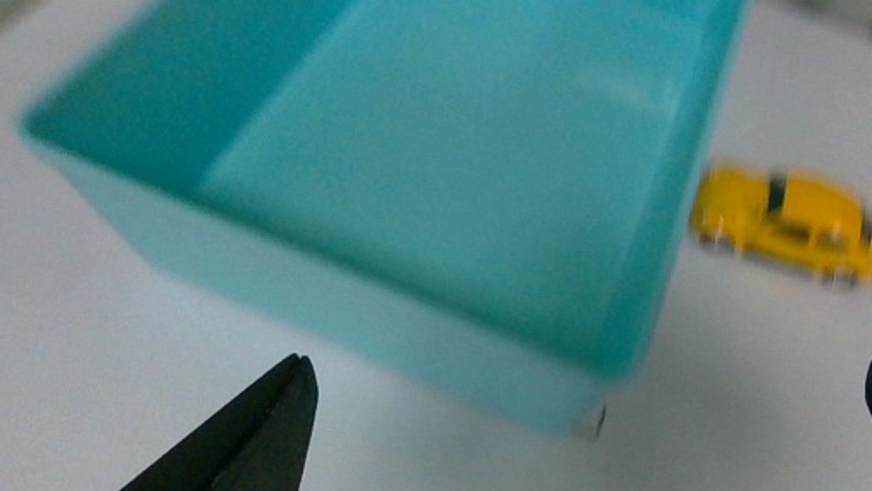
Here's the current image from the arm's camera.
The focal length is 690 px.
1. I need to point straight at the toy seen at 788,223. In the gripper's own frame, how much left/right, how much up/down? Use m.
right by 0.130 m, down by 0.111 m
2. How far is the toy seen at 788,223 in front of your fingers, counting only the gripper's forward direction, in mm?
227 mm
